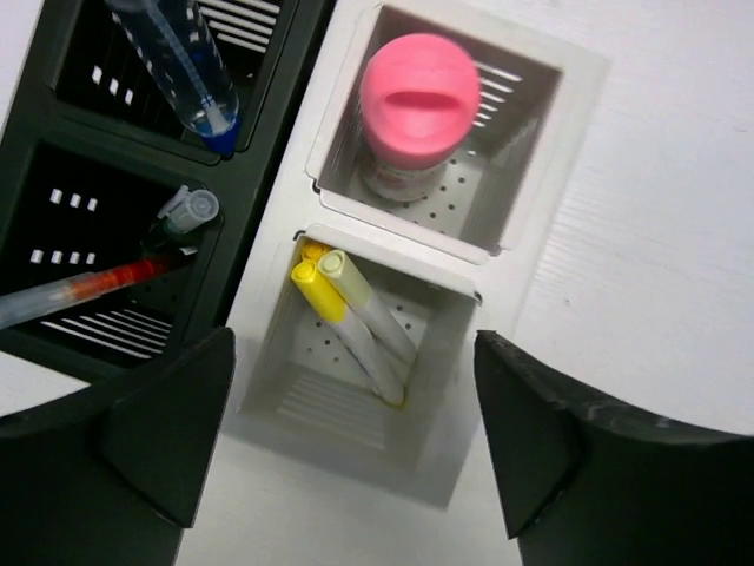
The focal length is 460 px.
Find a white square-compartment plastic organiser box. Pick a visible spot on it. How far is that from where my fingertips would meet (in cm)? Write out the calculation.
Where the fingertips would meet: pixel (351, 339), depth ≈ 14.9 cm
White square-compartment plastic organiser box: pixel (540, 81), depth ≈ 18.6 cm
Forward = object depth − fingertip depth = 18.6 − 14.9 = 3.7 cm
Right of the fingertips ≈ 7.5 cm
Down from the fingertips ≈ -10.0 cm
Straight-line distance = √(forward² + right² + down²) = √(3.7² + 7.5² + (-10.0)²) = 13.0 cm
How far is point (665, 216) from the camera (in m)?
0.302
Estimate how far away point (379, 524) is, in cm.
31.3
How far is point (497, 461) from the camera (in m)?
0.124
